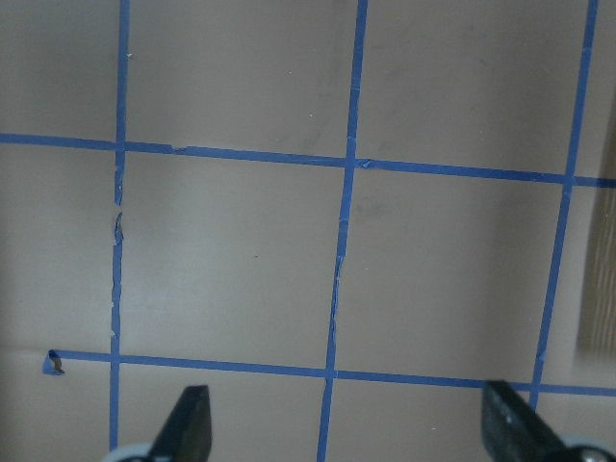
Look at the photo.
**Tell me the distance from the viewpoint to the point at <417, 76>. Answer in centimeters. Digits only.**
46.3

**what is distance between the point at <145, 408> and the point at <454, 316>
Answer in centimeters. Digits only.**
37.0

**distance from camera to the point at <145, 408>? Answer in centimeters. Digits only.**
51.5

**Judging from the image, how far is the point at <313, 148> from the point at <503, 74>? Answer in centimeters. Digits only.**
21.3

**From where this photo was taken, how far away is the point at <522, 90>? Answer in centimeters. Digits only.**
46.6

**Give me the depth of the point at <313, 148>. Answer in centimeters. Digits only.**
47.4

